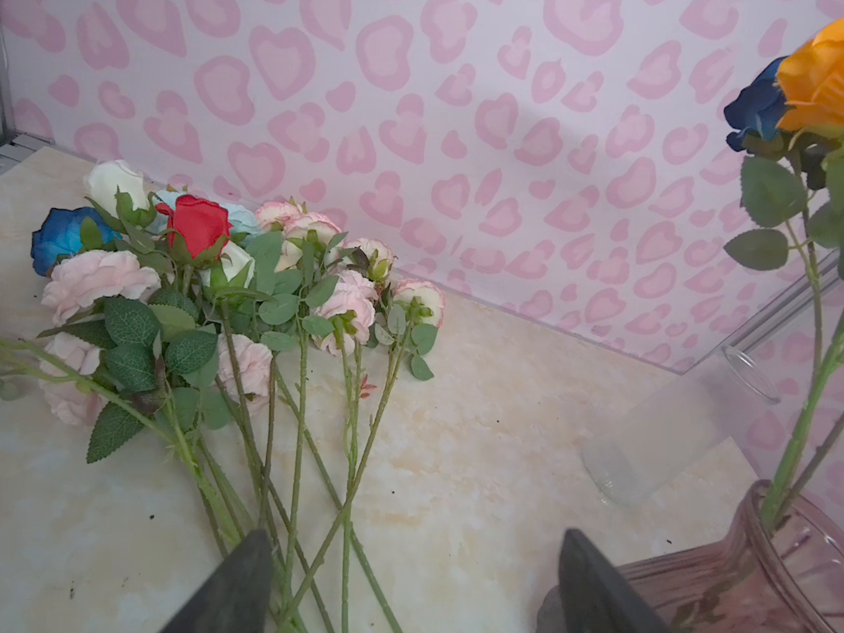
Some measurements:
Someone told to hand over the left one of the pale pink flower at <95, 275> and the vase at <776, 601>, as seen in this photo, gives the pale pink flower at <95, 275>. Was that wrong?
no
Does the pale pink flower at <95, 275> come before or after the image centre in a left-to-right scan?
before
Sweeping right in the camera image, does the gripper travel toward or away from the red rose at <198, 216>?
away from
If the dark blue bloom at <57, 239> and the vase at <776, 601> exchange spots in this image, where does the dark blue bloom at <57, 239> sit relative to the vase at <776, 601>, right or left?
right
If you cropped rows off the bottom of the photo one at a time, which of the vase at <776, 601> or the pale pink flower at <95, 275> would disappear first?
the vase
Suppose the dark blue bloom at <57, 239> stays put and the red rose at <198, 216> is blown away from it. Would the red rose at <198, 216> drift to the right in the photo?
yes
